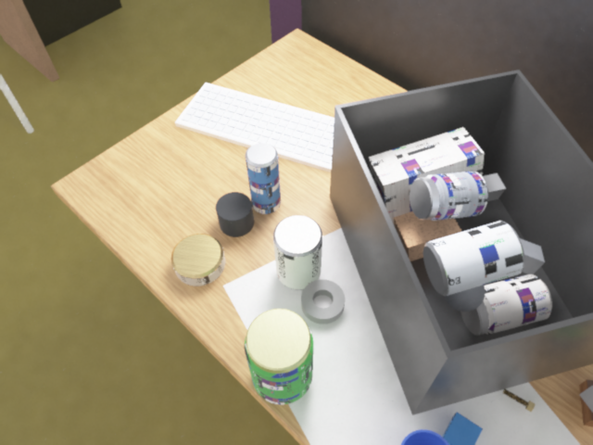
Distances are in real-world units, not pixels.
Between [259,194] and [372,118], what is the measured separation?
22.5 cm

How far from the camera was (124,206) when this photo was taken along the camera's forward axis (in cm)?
94.3

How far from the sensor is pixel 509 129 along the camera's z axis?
85.8 cm

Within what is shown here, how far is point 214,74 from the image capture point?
96.38 inches

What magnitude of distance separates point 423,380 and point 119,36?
2.524 m

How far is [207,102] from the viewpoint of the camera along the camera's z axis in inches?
42.29

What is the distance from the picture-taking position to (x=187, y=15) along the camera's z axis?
2726 millimetres

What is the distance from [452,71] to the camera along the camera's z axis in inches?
40.42

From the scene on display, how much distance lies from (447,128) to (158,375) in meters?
1.200

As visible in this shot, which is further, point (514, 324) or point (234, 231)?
point (234, 231)

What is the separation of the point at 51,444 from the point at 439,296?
4.193 feet

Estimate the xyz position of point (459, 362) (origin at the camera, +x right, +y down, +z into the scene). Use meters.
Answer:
(0.179, 0.154, 0.570)

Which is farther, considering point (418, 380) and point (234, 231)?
point (234, 231)

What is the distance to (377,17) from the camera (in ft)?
3.539

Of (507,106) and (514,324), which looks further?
(507,106)

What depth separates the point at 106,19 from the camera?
2714mm

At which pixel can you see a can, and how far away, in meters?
(297, 251), 0.752 meters

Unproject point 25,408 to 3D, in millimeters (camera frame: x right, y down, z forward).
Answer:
(-821, 562, 1570)
